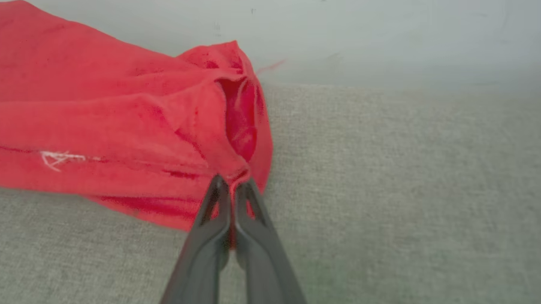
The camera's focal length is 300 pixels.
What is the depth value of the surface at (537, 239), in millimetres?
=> 143
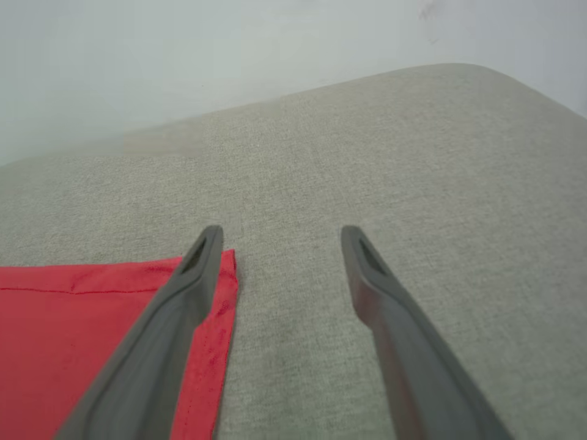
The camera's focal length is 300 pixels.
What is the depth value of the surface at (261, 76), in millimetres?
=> 515
